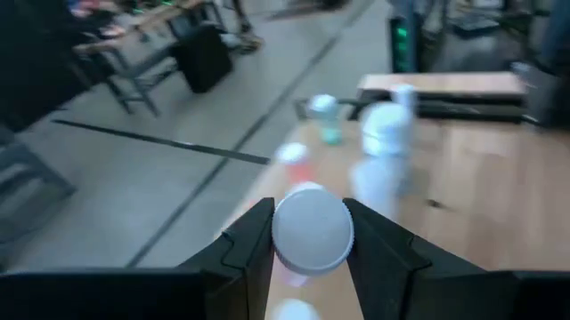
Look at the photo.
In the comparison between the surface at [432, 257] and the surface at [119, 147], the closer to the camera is the surface at [432, 257].
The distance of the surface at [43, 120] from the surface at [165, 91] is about 1.54 m.
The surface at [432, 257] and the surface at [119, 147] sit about 3.31 m from each other.
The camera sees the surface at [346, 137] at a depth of 0.38 m.
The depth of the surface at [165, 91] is 3.72 m.
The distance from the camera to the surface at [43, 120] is 3.57 m.
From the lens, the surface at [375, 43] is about 3.02 m away.
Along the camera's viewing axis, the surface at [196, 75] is 3.22 m out.
